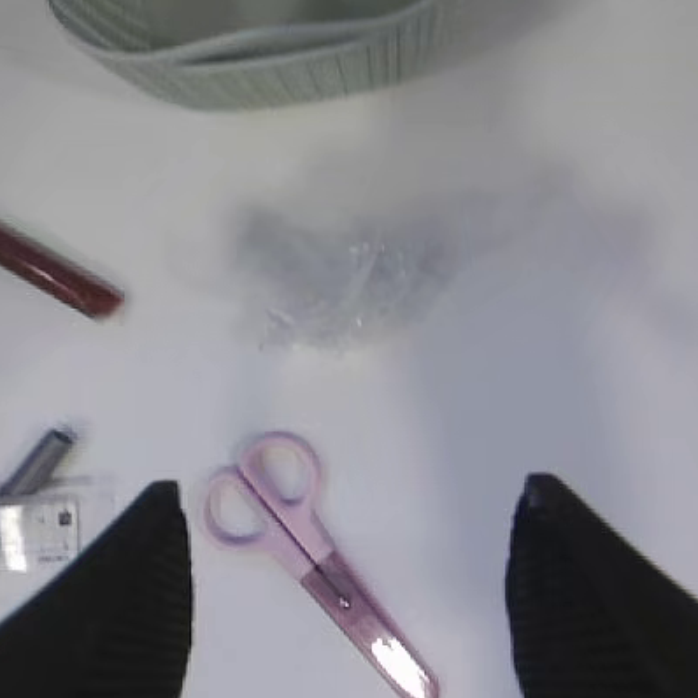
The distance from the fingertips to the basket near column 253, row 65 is 208 mm.
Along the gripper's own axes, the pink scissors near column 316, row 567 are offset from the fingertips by 8 mm to the left, 156 mm down and 171 mm forward.
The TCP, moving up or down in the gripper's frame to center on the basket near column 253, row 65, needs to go 31 mm up.
